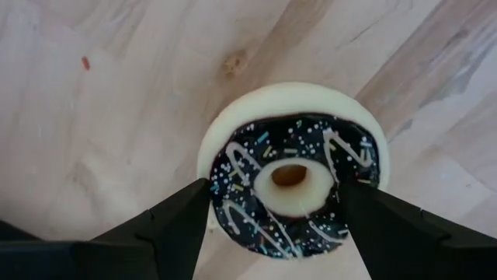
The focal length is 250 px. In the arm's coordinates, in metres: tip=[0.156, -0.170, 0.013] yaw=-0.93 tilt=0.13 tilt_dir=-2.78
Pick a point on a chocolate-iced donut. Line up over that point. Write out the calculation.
Chocolate-iced donut: at (291, 183)
Where the gripper would land: (273, 186)
Offset right in the image ≈ 0.008 m
Offset up in the image ≈ 0.000 m
Image right, in the arm's axes = (cos(yaw), sin(yaw)) = (cos(-0.93), sin(-0.93)) = (0.598, -0.802)
Image up, in the arm's axes = (-sin(yaw), cos(yaw)) = (0.802, 0.598)
Move = offset right × image right + offset up × image up = 0.008 × (0.598, -0.802) + 0.000 × (0.802, 0.598) = (0.005, -0.006) m
Target = tip + move = (0.156, -0.170) + (0.005, -0.006) = (0.161, -0.176) m
Distance to move = √(0.005² + (-0.006)²) = 0.008 m
Lined up before the move (within 0.02 m)? 0.008 < 0.02, so yes
